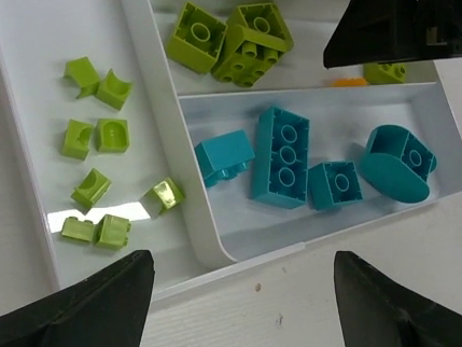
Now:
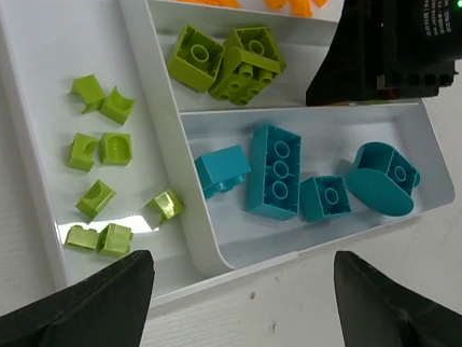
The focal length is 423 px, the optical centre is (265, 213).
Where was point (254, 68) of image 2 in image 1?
[258, 47]
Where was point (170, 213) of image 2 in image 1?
[170, 203]
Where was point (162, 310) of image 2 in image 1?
[163, 304]
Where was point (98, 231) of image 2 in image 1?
[94, 222]
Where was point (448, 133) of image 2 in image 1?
out of view
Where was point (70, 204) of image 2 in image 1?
[65, 194]
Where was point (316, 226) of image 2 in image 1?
[325, 214]
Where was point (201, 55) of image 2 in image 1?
[202, 34]
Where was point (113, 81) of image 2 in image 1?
[109, 64]
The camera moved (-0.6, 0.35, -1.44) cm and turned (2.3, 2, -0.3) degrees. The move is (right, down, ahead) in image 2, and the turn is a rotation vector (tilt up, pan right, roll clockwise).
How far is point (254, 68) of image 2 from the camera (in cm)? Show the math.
In image 1: (258, 47)
Lens distortion: small
With the camera's turn undone = (258, 47) rotated by (-2.3, -2, 0.3) degrees = (244, 66)
Shift in x = 244 - 254 = -10 px
Pixels from centre = 244 - 265 = -21 px
Depth = (focal length * move right - pixels from centre * move ahead) / shift = (423 * (-0.6) - (-21) * (-1.44)) / (-10) = (-253.8 - 30.24) / (-10) = -284.04 / (-10) = 28.4 cm
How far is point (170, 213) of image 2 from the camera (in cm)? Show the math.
In image 1: (170, 203)
Lens distortion: small
With the camera's turn undone = (170, 203) rotated by (-2.3, -2, 0.3) degrees = (154, 219)
Shift in x = 154 - 170 = -16 px
Pixels from centre = 154 - 265 = -111 px
Depth = (focal length * move right - pixels from centre * move ahead) / shift = (423 * (-0.6) - (-111) * (-1.44)) / (-16) = (-253.8 - 159.84) / (-16) = -413.64 / (-16) = 25.9 cm
